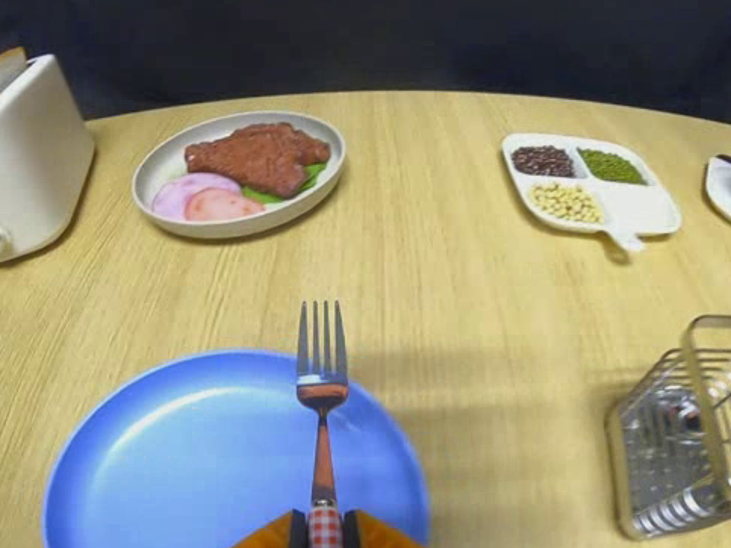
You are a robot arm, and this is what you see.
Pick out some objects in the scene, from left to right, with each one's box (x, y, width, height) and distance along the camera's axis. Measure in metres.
- round white plate: [133, 111, 214, 128]; 0.453 m
- brown cooked meat: [185, 123, 145, 75]; 0.415 m
- white divided tray: [501, 133, 182, 117]; 0.346 m

